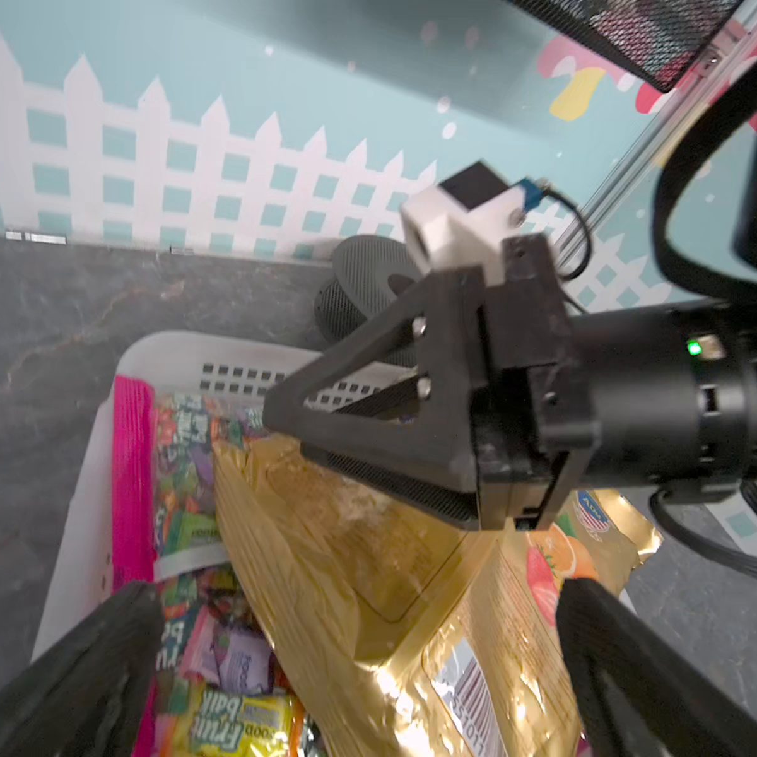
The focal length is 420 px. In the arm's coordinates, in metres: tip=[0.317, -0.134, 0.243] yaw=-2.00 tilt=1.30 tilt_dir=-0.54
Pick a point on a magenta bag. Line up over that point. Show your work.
Magenta bag: at (131, 480)
Spot straight below the gripper: (248, 705)
Error right in the picture: about -0.073 m
Error up in the picture: about 0.083 m
Picture right, in the arm's axes = (cos(yaw), sin(yaw)) = (cos(-2.00), sin(-2.00)) = (-0.416, -0.909)
Picture up, in the arm's axes = (-sin(yaw), cos(yaw)) = (0.909, -0.416)
Move = error right * picture right + error up * picture up = -0.073 * (-0.416, -0.909) + 0.083 * (0.909, -0.416) = (0.106, 0.032) m
Goal = tip + move = (0.317, -0.134) + (0.106, 0.032) = (0.423, -0.102) m
Length of the move = sqrt(0.106^2 + 0.032^2) = 0.111 m
Lined up before the move (within 0.02 m)? 0.111 >= 0.02, so no
